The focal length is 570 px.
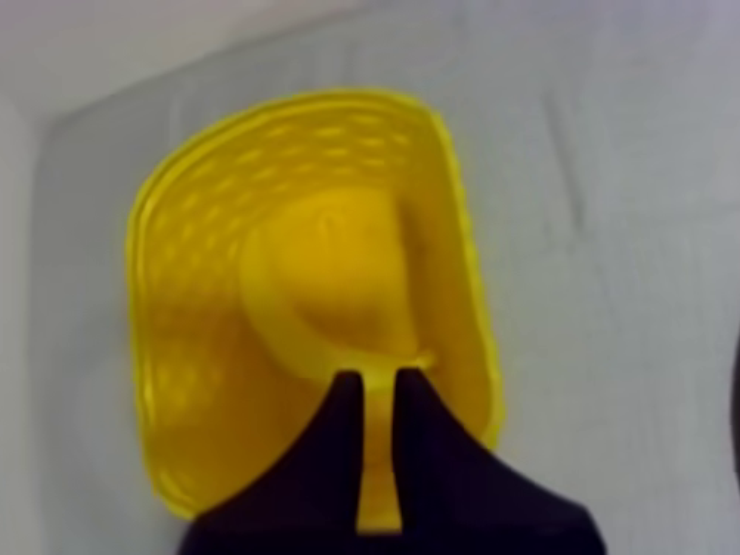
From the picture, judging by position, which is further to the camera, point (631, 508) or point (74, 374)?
point (74, 374)

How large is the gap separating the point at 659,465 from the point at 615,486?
33 mm

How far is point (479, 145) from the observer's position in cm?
39.5

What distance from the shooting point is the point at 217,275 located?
38.6 cm

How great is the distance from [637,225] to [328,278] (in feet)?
0.71

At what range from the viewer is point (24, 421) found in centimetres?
43.3

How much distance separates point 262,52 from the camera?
0.46 metres

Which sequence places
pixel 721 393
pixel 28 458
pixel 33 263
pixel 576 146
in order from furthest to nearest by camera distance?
1. pixel 33 263
2. pixel 28 458
3. pixel 576 146
4. pixel 721 393

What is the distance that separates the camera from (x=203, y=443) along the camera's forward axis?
12.57 inches

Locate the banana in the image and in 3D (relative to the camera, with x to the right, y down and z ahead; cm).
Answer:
(315, 281), at (-3.8, 0.3, 39.8)

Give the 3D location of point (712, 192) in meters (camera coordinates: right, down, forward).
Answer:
(0.241, -0.060, 0.346)

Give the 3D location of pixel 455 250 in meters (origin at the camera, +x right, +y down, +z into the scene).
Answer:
(0.043, -0.014, 0.286)

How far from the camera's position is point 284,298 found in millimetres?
399

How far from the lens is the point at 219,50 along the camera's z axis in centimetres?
46.1

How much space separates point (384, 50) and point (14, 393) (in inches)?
17.12

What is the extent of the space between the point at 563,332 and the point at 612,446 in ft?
0.27

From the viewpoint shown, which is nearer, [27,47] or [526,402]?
[526,402]

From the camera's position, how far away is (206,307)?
36.9 cm
